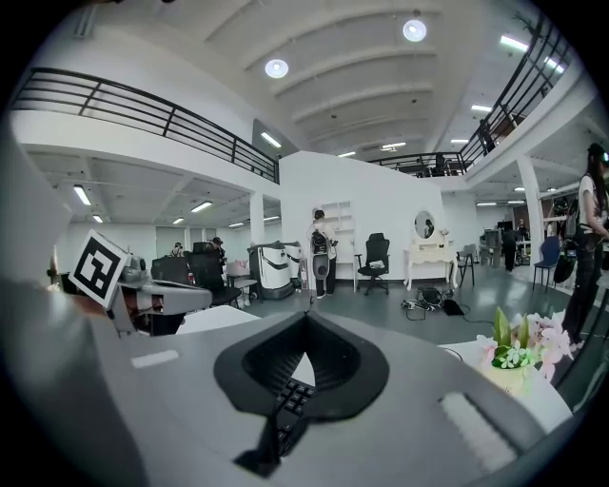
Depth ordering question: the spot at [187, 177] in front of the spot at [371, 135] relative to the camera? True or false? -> True
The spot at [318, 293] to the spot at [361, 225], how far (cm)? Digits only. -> 165
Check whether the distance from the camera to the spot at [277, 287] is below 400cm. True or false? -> True
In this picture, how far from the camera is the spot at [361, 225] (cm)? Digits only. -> 293
